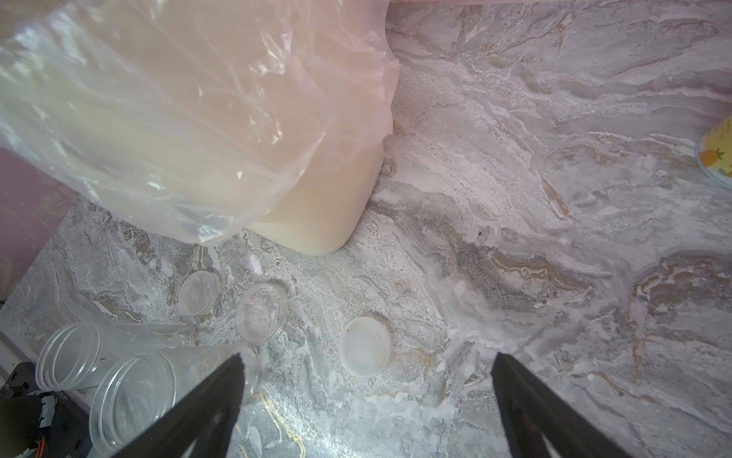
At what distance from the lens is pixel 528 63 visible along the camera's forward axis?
35.0 centimetres

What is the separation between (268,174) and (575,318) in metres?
0.288

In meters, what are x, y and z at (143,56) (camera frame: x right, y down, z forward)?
(-0.073, -0.051, 0.084)

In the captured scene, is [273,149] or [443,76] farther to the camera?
[443,76]

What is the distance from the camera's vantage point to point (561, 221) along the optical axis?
0.271 metres

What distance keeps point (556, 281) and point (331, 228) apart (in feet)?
0.755

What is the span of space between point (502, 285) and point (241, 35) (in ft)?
0.921

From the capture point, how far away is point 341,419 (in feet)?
0.847

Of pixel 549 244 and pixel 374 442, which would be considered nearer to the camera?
pixel 374 442

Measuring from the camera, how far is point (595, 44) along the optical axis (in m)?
0.335

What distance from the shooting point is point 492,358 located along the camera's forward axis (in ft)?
0.803

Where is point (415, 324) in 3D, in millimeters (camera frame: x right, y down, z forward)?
(52, 98, 272)

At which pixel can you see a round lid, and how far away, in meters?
(366, 347), 0.275 meters

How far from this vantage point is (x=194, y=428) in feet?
0.236

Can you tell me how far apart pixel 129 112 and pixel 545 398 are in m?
0.155

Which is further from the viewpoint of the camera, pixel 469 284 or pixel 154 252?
pixel 154 252

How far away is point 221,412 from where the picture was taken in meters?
0.084

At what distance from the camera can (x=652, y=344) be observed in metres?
0.220
